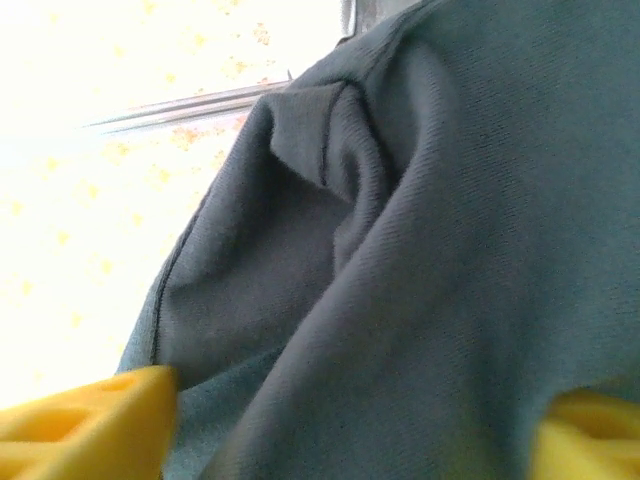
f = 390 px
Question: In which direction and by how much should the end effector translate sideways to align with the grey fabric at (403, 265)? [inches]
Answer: 0.5 to the right

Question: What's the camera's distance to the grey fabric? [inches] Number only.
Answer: 2.7

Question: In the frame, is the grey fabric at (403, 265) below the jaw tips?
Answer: no

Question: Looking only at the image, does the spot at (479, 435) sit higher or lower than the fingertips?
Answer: lower

